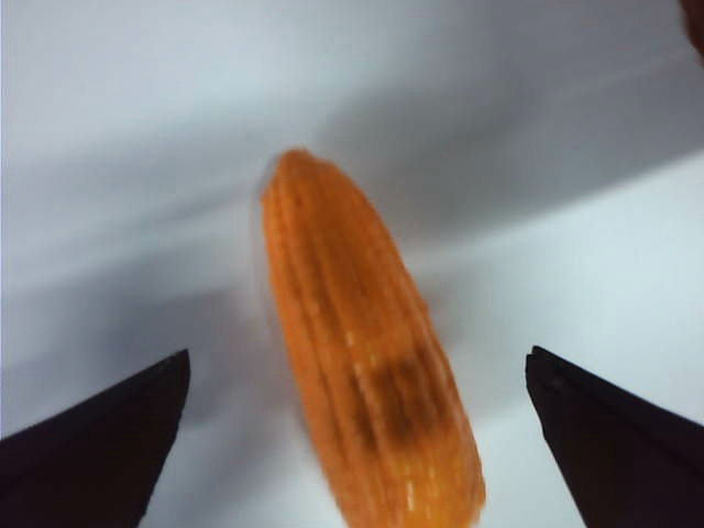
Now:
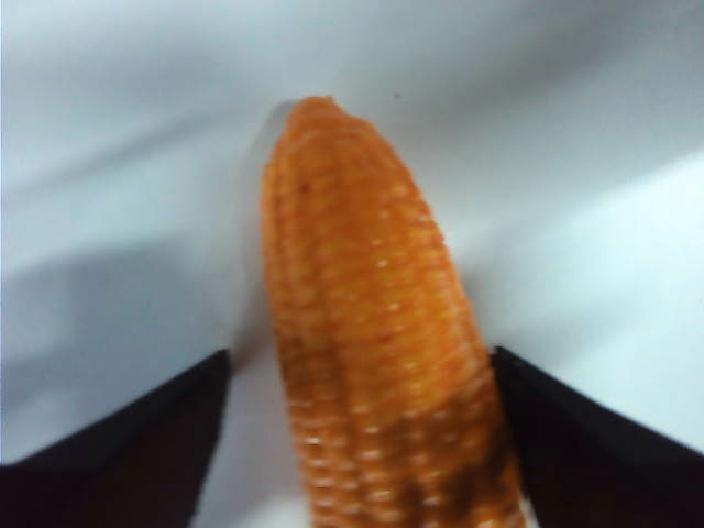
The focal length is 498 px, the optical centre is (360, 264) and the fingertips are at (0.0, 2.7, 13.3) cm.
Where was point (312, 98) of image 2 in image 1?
[294, 150]
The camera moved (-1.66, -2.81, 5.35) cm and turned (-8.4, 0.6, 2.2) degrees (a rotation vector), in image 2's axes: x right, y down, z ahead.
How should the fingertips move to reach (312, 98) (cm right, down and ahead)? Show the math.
In image 1: (294, 150)
Lens distortion: small
Corrected for the turn = (294, 150) rotated by (8.4, -0.6, -2.2) degrees = (280, 73)
Parallax in x = 280 - 312 = -32 px
Pixels from centre = 280 - 360 = -80 px
Depth = (focal length * move right - pixels from centre * move ahead) / parallax = (498 * (-1.66) - (-80) * 5.35) / (-32) = (-826.68 - (-428)) / (-32) = -398.68 / (-32) = 12.5 cm
Right of the camera = (x - centre x) * depth / focal length = (312 - 360) * 12.5 / 498 = -1.2 cm
Down from the camera = (y - centre y) * depth / focal length = (98 - 264) * 12.5 / 498 = -4.2 cm
From the fingertips = (right, down, depth) - fingertips = (-1.2, -4.2, 12.5) - (0.0, 2.7, 13.3) = (-1.2, -6.9, -0.8) cm
Between the fingers? no
